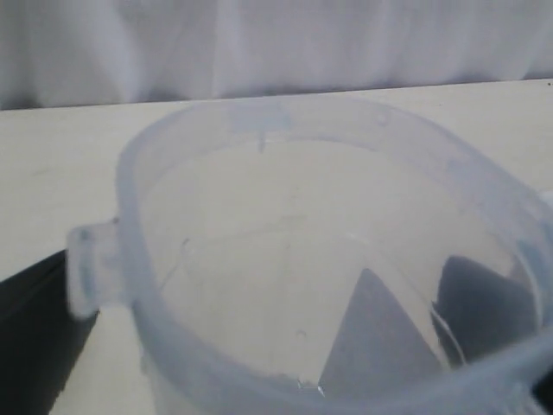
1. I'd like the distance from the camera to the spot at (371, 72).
56.7 centimeters
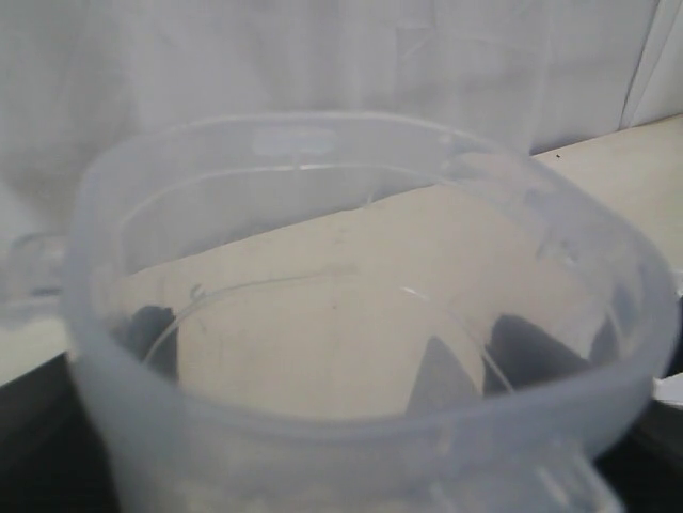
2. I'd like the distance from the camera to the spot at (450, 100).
60.2 centimeters
